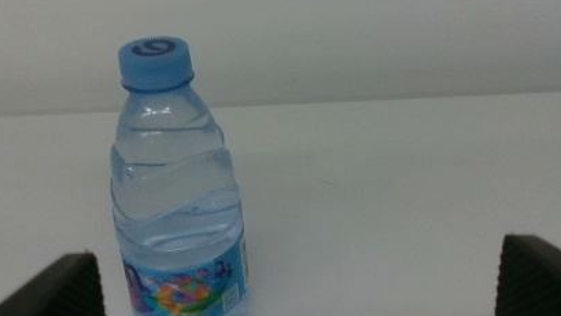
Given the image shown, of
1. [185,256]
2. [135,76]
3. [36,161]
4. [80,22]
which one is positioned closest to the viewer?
[135,76]

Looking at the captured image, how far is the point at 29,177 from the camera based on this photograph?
0.491 metres

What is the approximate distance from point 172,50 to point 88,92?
1.269 feet

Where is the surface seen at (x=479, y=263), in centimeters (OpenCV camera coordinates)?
(12.2, 6.4, 38.7)

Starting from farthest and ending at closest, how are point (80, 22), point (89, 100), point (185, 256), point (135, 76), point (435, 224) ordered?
point (89, 100) → point (80, 22) → point (435, 224) → point (185, 256) → point (135, 76)

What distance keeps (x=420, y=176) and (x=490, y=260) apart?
0.331ft

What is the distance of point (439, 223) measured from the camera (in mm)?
423

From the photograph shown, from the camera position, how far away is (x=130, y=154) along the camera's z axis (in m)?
0.285

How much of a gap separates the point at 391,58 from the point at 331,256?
0.296 metres

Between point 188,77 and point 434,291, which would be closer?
point 188,77

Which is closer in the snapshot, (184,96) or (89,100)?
(184,96)

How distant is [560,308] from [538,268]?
1.1cm

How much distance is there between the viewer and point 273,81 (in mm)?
638

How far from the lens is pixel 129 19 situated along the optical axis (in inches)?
23.72

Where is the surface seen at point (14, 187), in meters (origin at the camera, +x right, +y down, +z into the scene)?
(-0.206, 0.023, 0.479)

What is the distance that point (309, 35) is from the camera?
61.5cm

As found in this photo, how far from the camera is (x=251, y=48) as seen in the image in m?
0.620

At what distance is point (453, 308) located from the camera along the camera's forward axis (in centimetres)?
35.5

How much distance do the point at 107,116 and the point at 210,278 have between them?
12.97 inches

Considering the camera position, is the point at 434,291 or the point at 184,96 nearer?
the point at 184,96

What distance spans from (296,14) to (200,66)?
0.111 metres

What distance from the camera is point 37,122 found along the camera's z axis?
0.578m

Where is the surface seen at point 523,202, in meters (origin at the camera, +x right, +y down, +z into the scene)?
(0.171, 0.031, 0.442)
